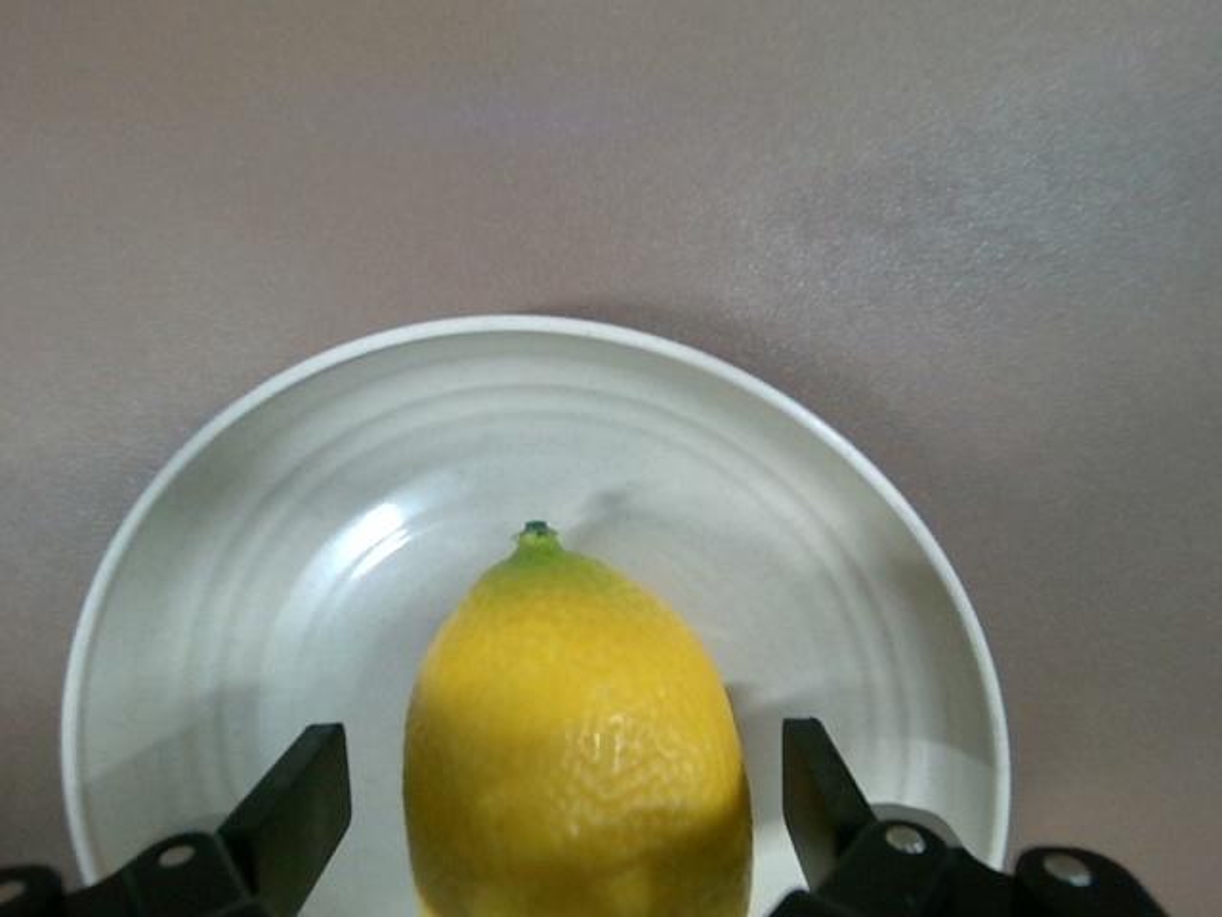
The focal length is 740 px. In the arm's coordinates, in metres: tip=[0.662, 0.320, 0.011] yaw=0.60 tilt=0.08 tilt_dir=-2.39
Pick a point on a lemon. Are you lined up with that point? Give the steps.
Lemon: at (573, 746)
Going straight down, the gripper lands at: (567, 730)
Offset right in the picture ≈ 0.008 m
Offset up in the picture ≈ 0.021 m, after correcting for the viewing angle (in raw pixels, the point is below the landing spot)
Picture right, in the arm's axes = (cos(yaw), sin(yaw)) = (cos(0.60), sin(0.60)) = (0.825, 0.565)
Picture up, in the arm's axes = (-sin(yaw), cos(yaw)) = (-0.565, 0.825)
Move = offset right · picture right + offset up · picture up = 0.008 · (0.825, 0.565) + 0.021 · (-0.565, 0.825) = (-0.005, 0.022) m
New position = tip + move = (0.662, 0.320) + (-0.005, 0.022) = (0.657, 0.342) m
Distance to move = √((-0.005)² + 0.022²) = 0.023 m
Lined up (within 0.02 m)? 0.023 ≥ 0.02, so no
